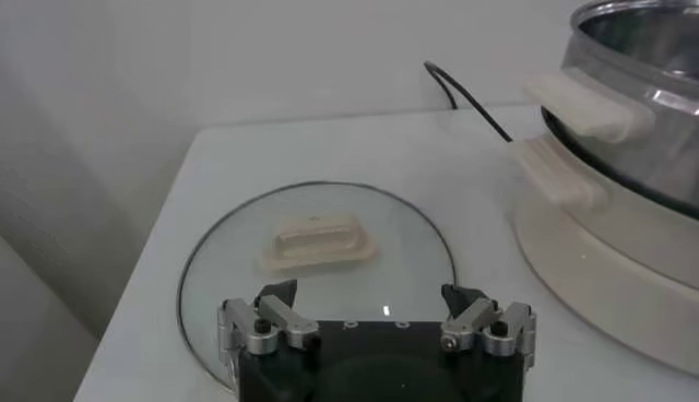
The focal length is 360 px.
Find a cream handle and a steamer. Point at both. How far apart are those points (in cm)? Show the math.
Cream handle: at (317, 243), depth: about 34.4 cm
Steamer: at (634, 109), depth: about 21.8 cm
Gap in the image plane: about 22.5 cm
Depth gap = 34.4 - 21.8 = 12.6 cm
Total distance = sqrt(gap in the image plane^2 + depth gap^2) = sqrt(22.5^2 + 12.6^2) = 25.8 cm
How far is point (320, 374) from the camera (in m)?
0.127
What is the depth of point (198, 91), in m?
0.557
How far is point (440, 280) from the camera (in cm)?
34.7
